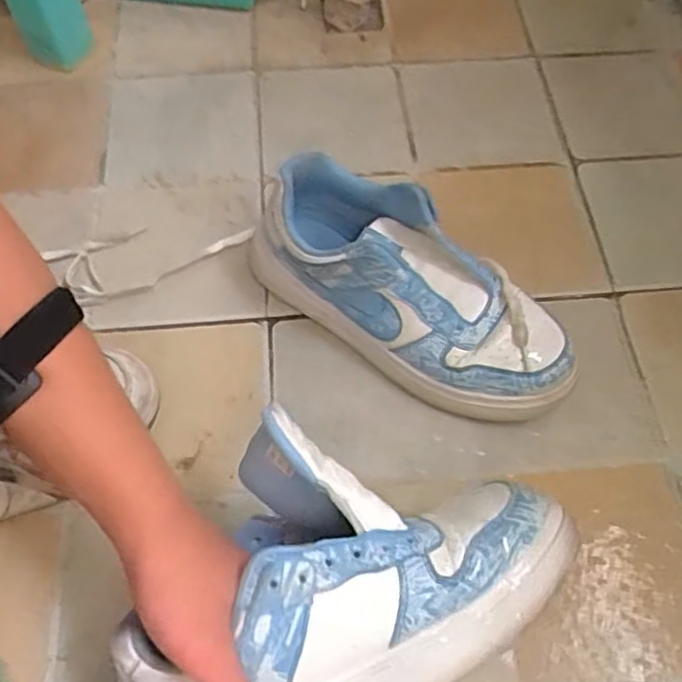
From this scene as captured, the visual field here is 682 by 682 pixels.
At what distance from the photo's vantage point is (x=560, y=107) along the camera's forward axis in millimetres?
744

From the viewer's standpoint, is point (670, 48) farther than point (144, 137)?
Yes

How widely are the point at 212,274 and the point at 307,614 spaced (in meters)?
0.338

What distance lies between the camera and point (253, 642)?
0.326 metres

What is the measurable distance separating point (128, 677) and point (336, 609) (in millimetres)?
111

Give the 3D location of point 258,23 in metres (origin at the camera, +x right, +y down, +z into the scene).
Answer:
(-0.095, -0.370, 0.777)

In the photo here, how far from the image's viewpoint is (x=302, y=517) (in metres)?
0.402

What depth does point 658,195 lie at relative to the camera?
26.31 inches

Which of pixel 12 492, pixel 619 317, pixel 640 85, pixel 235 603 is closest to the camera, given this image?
pixel 235 603

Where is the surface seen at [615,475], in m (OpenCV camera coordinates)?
(0.211, 0.103, 0.512)

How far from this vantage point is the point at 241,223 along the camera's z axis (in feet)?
2.040

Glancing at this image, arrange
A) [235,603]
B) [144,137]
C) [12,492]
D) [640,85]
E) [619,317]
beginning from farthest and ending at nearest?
[640,85], [144,137], [619,317], [12,492], [235,603]

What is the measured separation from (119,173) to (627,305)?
492 mm

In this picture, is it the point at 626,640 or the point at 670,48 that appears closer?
the point at 626,640

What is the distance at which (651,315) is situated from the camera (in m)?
0.590

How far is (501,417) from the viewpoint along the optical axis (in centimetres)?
51.5

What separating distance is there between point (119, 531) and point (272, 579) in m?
0.080

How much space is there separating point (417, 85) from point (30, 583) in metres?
0.589

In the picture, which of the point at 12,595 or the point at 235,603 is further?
the point at 12,595

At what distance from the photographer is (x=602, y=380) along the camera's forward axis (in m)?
0.550

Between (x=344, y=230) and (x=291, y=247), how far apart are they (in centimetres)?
8.0

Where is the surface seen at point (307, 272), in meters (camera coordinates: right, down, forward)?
(-0.025, -0.052, 0.507)

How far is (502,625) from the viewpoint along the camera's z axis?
0.354 m
